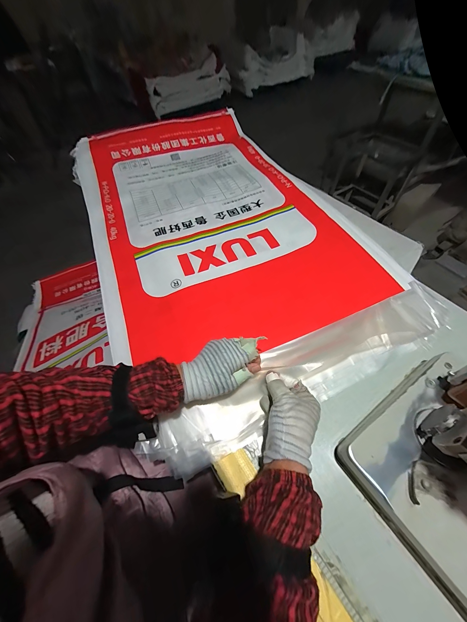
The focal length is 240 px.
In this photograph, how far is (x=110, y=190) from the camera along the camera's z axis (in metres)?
0.701

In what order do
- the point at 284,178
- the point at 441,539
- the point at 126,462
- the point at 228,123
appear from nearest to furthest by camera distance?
1. the point at 441,539
2. the point at 126,462
3. the point at 284,178
4. the point at 228,123

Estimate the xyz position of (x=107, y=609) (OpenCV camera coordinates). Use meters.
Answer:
(-0.103, 0.244, 0.193)

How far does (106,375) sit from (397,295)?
505 mm

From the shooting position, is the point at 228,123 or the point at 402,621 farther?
the point at 228,123

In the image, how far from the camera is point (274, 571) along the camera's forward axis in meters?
0.211

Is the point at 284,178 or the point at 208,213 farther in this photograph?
the point at 284,178

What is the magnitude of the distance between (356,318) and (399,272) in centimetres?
15.8

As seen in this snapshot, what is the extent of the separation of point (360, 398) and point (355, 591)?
225mm

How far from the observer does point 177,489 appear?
0.427m

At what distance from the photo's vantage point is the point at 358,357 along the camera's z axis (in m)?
0.421

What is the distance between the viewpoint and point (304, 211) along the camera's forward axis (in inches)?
23.45

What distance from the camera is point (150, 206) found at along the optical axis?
2.124ft

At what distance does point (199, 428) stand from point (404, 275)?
486 millimetres

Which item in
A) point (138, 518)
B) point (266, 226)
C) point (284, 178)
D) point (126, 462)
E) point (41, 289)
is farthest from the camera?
point (41, 289)

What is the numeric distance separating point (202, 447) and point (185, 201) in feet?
1.965

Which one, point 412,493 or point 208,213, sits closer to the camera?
point 412,493

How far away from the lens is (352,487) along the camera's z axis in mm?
330

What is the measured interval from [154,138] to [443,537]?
1.125 meters

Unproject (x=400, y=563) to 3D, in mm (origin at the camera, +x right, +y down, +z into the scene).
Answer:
(199, 301, 282)

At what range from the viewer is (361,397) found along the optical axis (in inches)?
15.30

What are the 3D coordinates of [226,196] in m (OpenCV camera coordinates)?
(-0.020, -0.317, 0.654)

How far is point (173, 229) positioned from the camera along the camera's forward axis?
59.6cm
